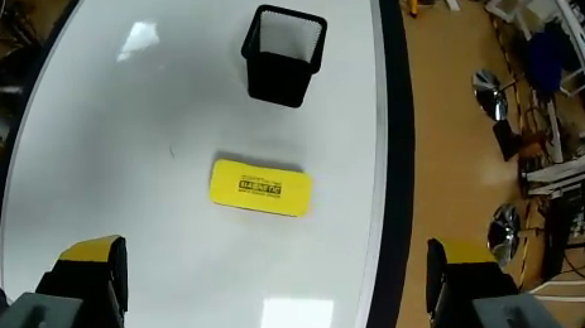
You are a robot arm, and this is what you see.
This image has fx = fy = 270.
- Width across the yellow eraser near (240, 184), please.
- About 46 mm.
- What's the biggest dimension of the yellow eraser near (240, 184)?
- About 109 mm.
